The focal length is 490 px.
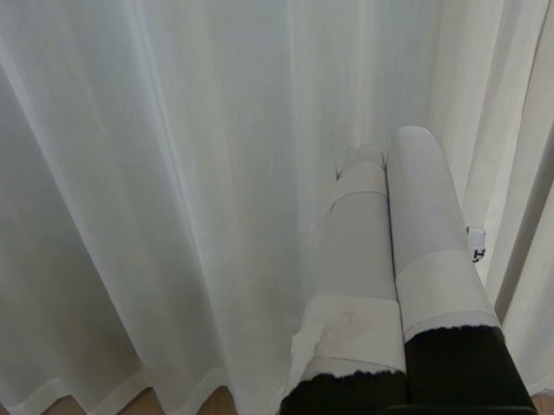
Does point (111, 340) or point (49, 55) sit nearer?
point (49, 55)

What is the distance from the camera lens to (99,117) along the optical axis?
2.257ft

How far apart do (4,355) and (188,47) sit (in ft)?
2.91

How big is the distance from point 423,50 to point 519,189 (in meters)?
0.25

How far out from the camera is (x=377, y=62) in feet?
1.85

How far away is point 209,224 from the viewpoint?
71.8 cm

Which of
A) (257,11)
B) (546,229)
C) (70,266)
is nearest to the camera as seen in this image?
(257,11)

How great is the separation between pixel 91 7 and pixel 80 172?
25.3 centimetres

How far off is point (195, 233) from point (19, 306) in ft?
1.42

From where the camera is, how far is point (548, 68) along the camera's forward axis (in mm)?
518

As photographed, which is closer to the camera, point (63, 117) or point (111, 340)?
point (63, 117)

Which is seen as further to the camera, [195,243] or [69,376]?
[69,376]

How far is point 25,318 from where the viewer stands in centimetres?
95.9

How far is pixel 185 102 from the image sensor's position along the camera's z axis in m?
0.59

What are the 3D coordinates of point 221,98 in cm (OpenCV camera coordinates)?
(-6.6, -13.5, 61.2)

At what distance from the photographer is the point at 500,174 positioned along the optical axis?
0.57 metres

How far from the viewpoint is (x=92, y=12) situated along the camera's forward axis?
0.57 meters

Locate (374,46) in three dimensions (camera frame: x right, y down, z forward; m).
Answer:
(0.115, -0.188, 0.552)

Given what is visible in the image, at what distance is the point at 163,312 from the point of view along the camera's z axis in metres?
0.98

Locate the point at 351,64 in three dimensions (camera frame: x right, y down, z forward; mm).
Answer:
(90, -171, 569)

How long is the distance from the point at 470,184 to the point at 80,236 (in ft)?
2.12

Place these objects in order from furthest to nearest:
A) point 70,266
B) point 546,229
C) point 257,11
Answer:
point 70,266
point 546,229
point 257,11

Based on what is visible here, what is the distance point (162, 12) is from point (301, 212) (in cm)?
34.0
